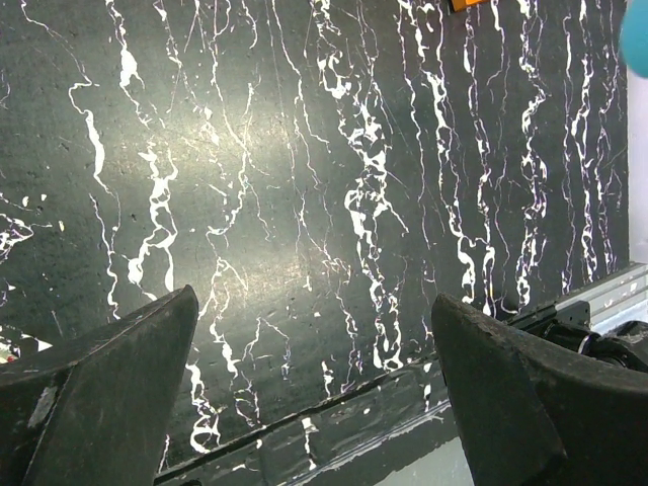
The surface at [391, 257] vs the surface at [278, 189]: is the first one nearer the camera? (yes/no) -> no
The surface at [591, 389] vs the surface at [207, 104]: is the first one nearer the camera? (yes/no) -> yes
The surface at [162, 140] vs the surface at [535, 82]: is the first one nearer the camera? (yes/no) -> yes
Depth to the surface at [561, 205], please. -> 57.2 cm
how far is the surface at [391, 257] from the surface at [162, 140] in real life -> 26.1 cm
